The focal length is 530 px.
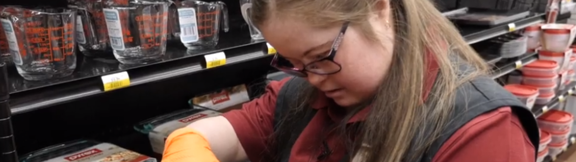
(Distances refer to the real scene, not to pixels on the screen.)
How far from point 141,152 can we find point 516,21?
1.97 meters

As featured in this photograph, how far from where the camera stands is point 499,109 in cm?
90

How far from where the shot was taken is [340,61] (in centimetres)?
89

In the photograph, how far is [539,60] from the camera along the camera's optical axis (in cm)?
308

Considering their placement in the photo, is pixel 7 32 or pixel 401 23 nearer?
pixel 401 23

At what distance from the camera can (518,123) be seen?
924mm

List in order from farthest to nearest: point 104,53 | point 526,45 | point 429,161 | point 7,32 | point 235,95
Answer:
point 526,45 > point 235,95 > point 104,53 > point 7,32 > point 429,161

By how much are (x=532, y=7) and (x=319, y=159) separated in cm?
244

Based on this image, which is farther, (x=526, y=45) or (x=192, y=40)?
(x=526, y=45)

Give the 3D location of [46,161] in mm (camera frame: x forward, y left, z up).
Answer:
(1355, 620, -206)

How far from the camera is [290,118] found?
1246 millimetres

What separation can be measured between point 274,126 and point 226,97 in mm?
601

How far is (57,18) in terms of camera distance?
112 cm

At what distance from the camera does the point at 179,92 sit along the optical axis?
6.19 feet

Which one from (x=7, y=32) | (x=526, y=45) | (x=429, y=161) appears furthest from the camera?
(x=526, y=45)

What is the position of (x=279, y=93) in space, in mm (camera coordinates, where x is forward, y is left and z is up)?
(1306, 21, -31)

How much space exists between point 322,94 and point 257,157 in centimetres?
31

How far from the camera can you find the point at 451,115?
917 mm

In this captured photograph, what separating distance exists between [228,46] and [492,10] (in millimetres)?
1994

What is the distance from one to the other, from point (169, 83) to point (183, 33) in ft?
1.61

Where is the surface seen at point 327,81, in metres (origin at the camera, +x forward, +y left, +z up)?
(0.95, -0.07, 0.00)

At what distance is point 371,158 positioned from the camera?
97 centimetres

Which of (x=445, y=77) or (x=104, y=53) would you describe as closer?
(x=445, y=77)
